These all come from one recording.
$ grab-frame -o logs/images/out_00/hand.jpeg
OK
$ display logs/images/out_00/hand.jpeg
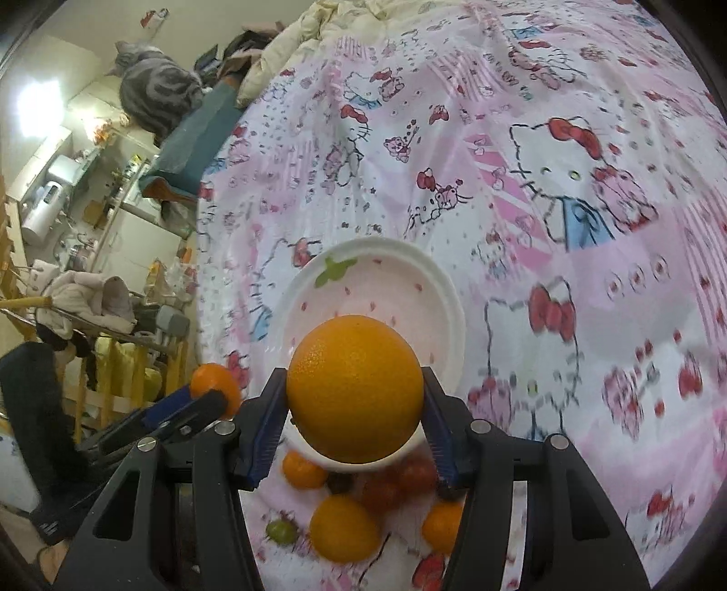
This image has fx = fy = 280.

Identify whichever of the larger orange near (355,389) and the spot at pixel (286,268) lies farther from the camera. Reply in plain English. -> Between the spot at pixel (286,268) and the larger orange near (355,389), the one that lies farther from the camera is the spot at pixel (286,268).
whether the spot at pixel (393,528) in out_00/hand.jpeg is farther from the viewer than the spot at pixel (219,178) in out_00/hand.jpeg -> No
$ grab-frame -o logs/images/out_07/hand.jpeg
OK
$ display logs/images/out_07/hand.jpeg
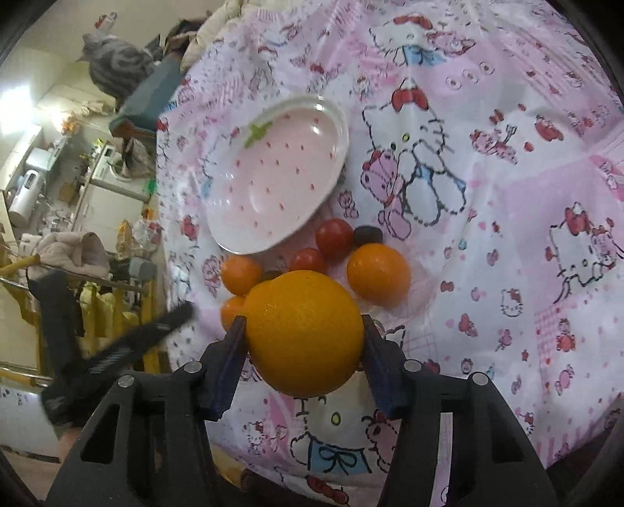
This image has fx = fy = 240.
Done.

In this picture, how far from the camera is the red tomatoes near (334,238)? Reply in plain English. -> Looking through the camera, the red tomatoes near (334,238) is about 18.0 cm away.
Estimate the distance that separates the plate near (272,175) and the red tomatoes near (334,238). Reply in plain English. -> The estimated distance from the red tomatoes near (334,238) to the plate near (272,175) is 13.6 cm.
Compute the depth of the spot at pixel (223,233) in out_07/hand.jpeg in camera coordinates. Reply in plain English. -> The spot at pixel (223,233) in out_07/hand.jpeg lies at roughly 26.2 cm from the camera.
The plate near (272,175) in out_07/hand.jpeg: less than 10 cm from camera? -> No
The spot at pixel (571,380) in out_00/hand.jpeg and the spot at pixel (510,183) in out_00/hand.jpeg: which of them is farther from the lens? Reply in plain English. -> Out of the spot at pixel (571,380) in out_00/hand.jpeg and the spot at pixel (510,183) in out_00/hand.jpeg, the one further from the camera is the spot at pixel (510,183) in out_00/hand.jpeg.
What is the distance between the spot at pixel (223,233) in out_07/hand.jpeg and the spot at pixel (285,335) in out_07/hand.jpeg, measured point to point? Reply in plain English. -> Straight-line distance, the spot at pixel (223,233) in out_07/hand.jpeg to the spot at pixel (285,335) in out_07/hand.jpeg: 19.7 cm.
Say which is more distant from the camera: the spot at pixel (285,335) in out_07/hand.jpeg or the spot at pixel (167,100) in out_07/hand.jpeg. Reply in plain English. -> Between the spot at pixel (167,100) in out_07/hand.jpeg and the spot at pixel (285,335) in out_07/hand.jpeg, the one that lies farther from the camera is the spot at pixel (167,100) in out_07/hand.jpeg.
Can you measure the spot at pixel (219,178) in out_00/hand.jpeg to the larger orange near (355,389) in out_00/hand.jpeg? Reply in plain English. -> The spot at pixel (219,178) in out_00/hand.jpeg and the larger orange near (355,389) in out_00/hand.jpeg sit about 48.4 cm from each other.
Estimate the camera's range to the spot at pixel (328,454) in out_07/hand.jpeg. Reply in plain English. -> Relative to the camera, the spot at pixel (328,454) in out_07/hand.jpeg sits at a depth of 13.0 cm.
